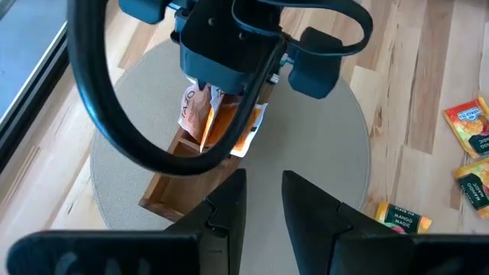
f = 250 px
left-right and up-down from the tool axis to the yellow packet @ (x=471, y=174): right 292 millimetres and down 101 millimetres
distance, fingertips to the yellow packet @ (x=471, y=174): 367 millimetres
